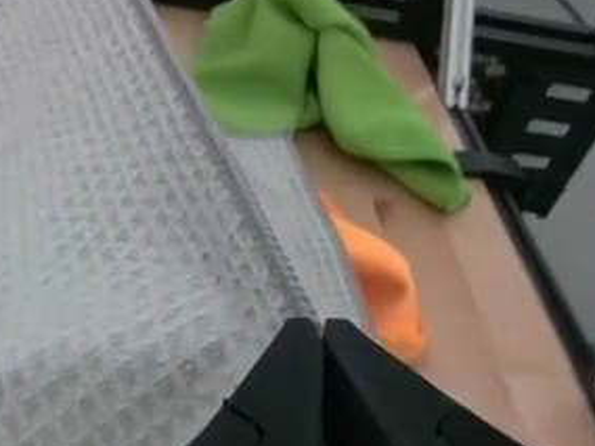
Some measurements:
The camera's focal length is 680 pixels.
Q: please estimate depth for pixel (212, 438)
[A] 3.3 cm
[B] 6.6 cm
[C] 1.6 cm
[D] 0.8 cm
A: B
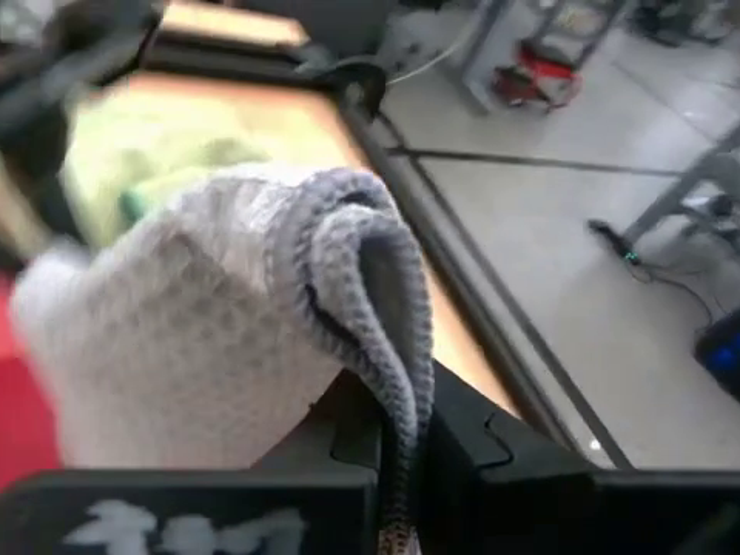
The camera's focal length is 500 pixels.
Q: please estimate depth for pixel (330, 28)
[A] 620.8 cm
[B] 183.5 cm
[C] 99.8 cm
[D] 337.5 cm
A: B
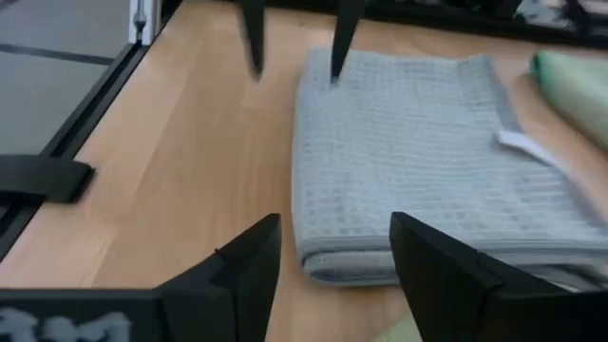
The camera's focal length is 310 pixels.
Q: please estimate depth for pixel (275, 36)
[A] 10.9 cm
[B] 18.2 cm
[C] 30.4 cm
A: C
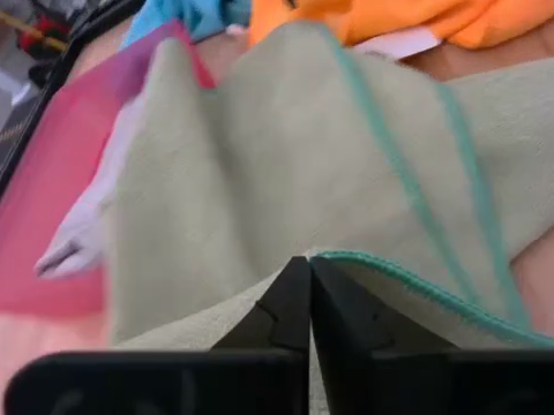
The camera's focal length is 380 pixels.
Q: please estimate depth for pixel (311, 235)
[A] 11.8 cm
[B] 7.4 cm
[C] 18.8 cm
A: C
